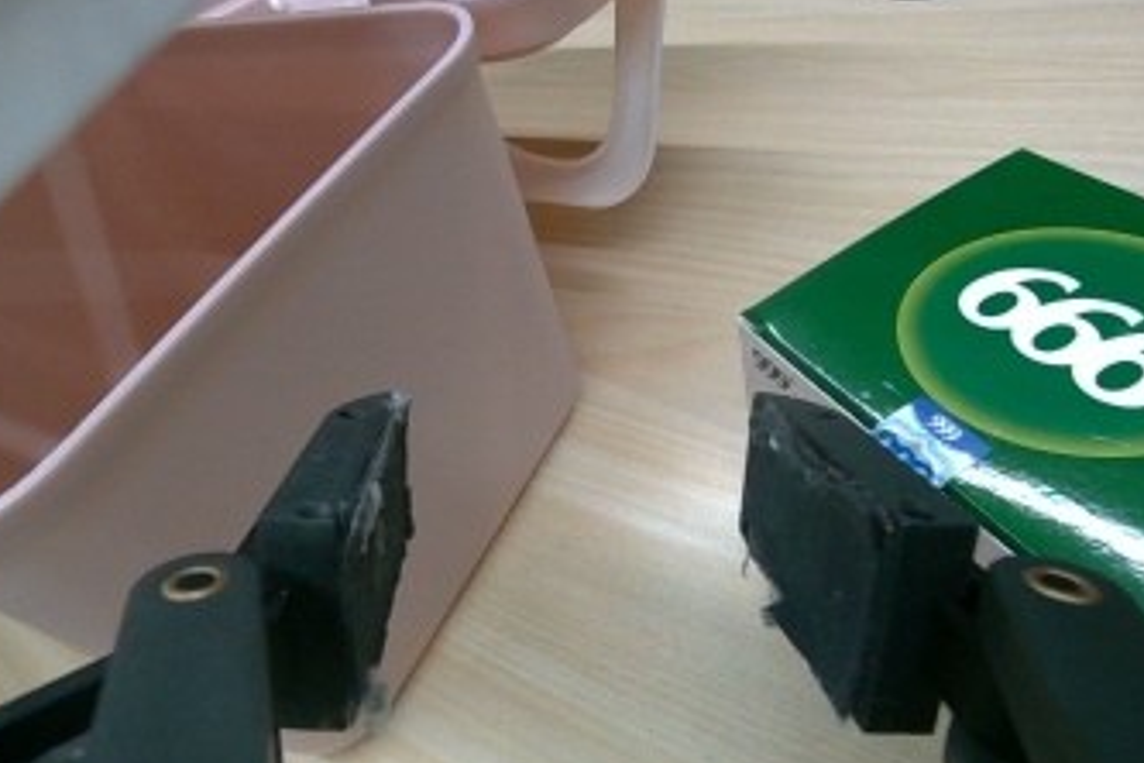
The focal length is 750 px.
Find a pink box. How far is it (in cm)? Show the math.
Position in the image: (300, 297)
Edge pixels: (0, 609), (507, 166)
Size in the image = sqrt((507 - 0)**2 + (609 - 166)**2) = 673 px
Physical size ~ 13.8 cm
Distance = focal length * physical size / size in the image = 750 * 13.8 / 673 = 15.4 cm
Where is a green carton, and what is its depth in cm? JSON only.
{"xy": [1039, 383], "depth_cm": 12.5}
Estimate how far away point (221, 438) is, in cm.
13.5
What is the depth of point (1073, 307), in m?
0.13
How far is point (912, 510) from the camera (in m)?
0.07
